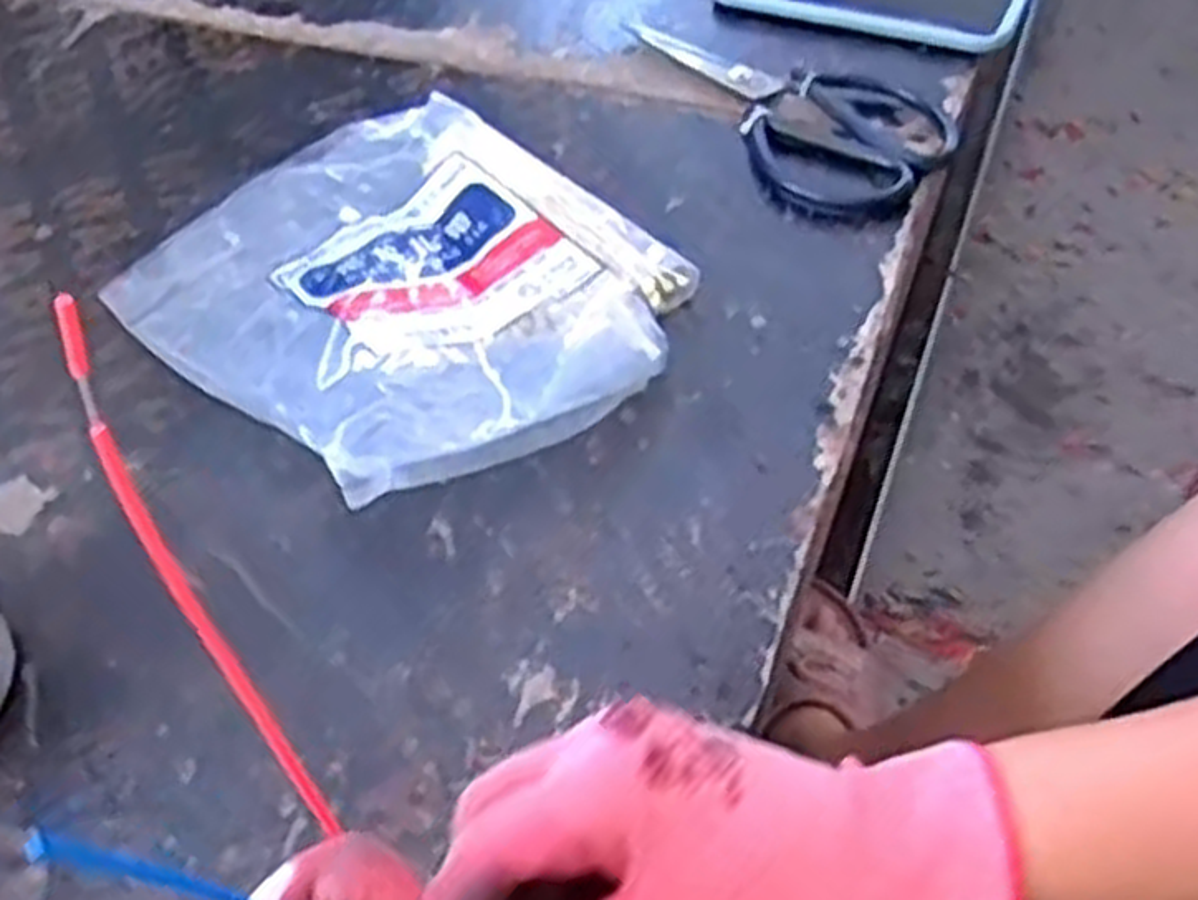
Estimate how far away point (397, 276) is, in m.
0.529
